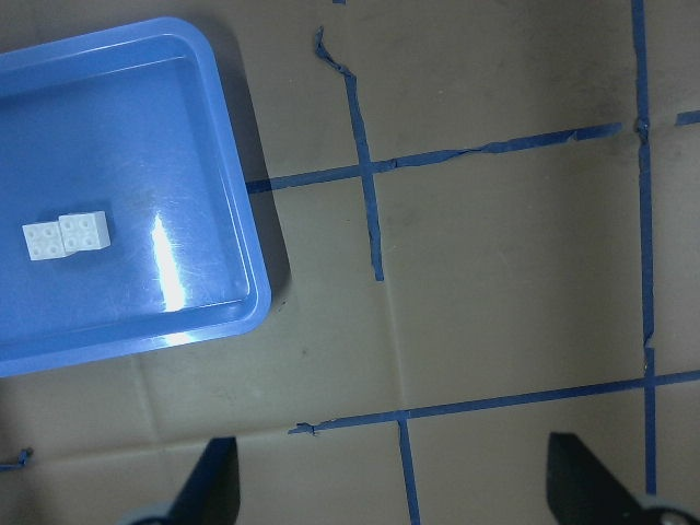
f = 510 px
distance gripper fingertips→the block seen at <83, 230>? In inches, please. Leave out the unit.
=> 15.0
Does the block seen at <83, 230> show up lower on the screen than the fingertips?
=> no
